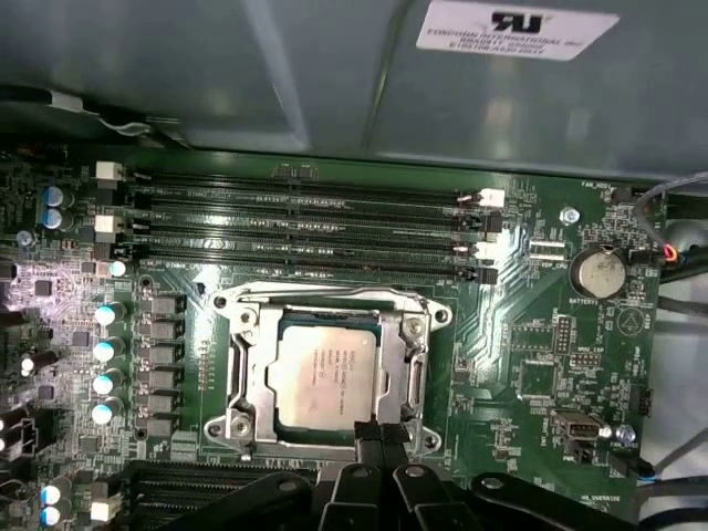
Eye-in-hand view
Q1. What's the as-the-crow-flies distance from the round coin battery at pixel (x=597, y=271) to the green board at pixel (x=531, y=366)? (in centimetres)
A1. It comes to 5 cm.

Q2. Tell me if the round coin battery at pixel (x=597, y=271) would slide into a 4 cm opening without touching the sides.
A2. Yes.

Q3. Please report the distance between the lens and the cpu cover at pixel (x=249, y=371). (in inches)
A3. Estimated at 7 in.

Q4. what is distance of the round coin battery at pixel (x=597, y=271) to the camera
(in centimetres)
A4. It's about 18 cm away.

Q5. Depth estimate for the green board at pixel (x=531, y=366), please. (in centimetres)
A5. That's 19 cm.

